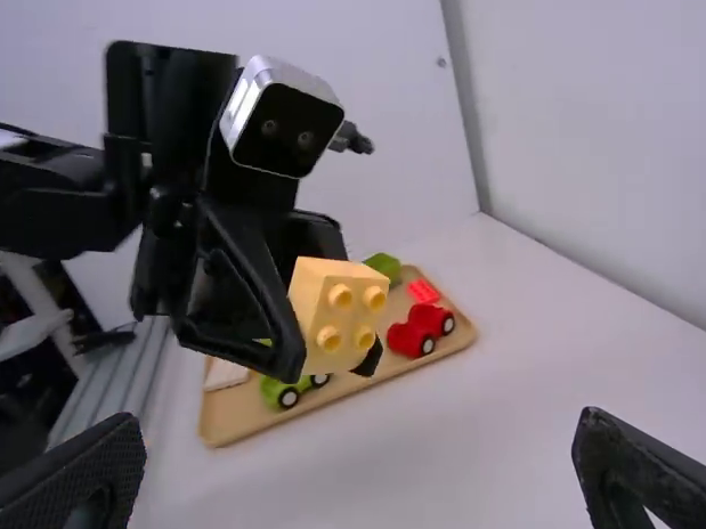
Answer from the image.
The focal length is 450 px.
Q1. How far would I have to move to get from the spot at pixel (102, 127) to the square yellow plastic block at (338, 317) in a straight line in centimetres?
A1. 72.0 centimetres.

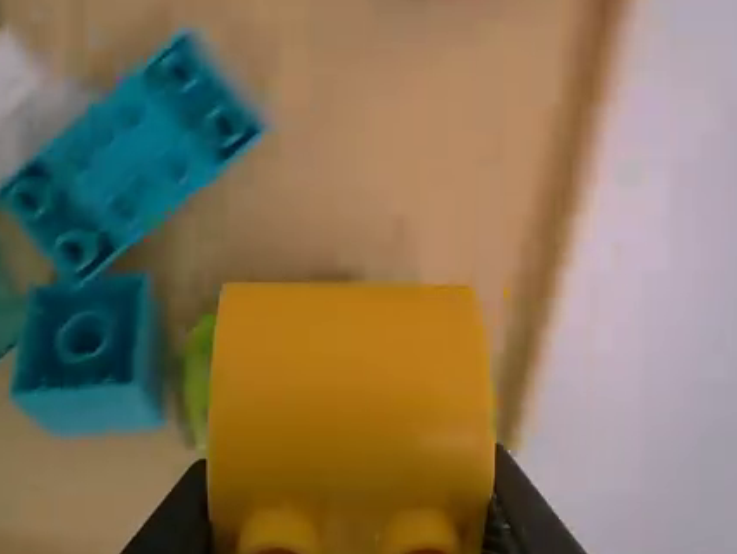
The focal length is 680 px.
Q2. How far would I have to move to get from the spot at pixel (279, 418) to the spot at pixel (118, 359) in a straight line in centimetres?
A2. 10.4 centimetres.

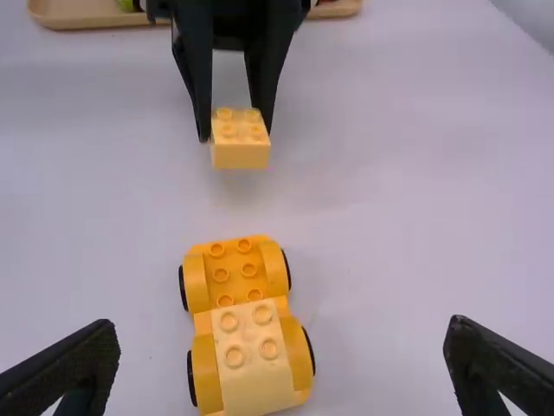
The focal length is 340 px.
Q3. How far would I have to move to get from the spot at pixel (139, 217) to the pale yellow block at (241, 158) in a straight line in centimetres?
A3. 9.2 centimetres.

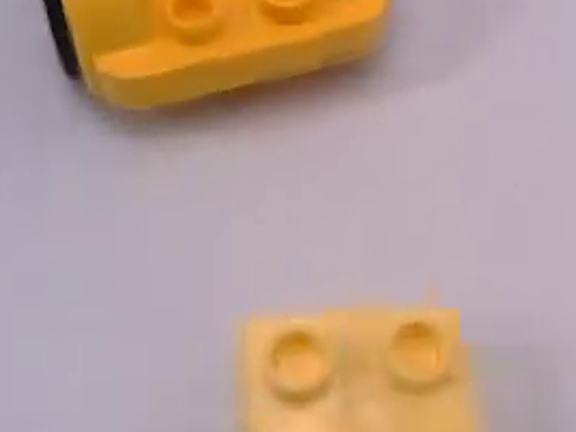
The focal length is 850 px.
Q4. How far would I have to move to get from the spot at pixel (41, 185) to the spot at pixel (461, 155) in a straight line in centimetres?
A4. 7.6 centimetres.

